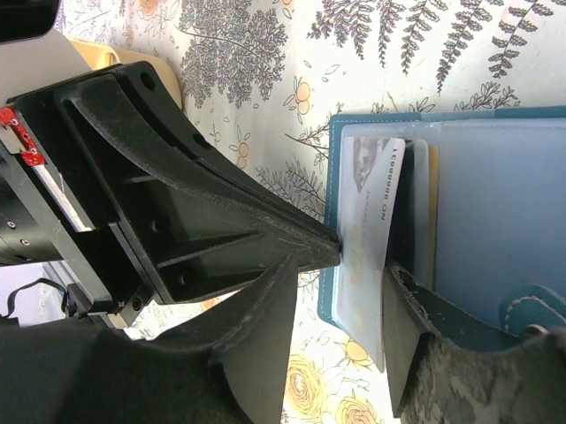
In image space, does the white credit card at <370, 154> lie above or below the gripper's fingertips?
above
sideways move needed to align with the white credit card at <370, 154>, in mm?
right: 13 mm
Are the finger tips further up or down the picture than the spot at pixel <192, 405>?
up
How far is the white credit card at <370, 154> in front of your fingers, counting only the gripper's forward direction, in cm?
around 3.0 cm
